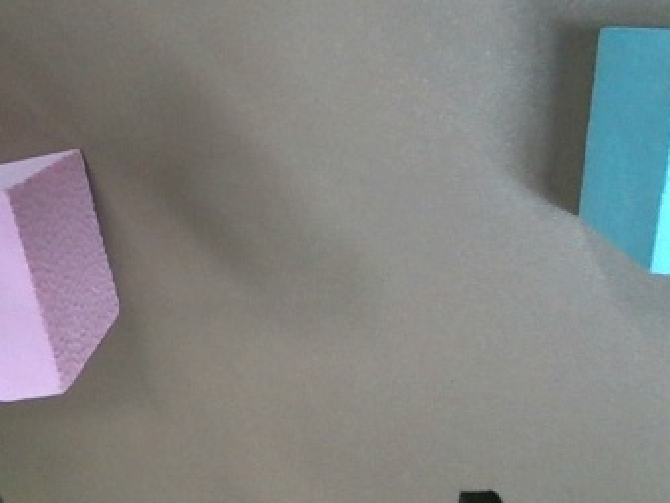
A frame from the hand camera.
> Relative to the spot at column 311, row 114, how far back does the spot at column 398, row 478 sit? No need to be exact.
40 millimetres.
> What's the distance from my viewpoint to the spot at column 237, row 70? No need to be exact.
238 millimetres.
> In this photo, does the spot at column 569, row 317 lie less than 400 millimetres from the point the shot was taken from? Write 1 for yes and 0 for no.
1
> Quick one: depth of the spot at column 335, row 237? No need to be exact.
255 millimetres.
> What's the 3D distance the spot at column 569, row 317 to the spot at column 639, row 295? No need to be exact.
24 millimetres.
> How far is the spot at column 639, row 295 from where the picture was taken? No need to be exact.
262 millimetres.
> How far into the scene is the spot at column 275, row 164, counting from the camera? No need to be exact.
248 millimetres.
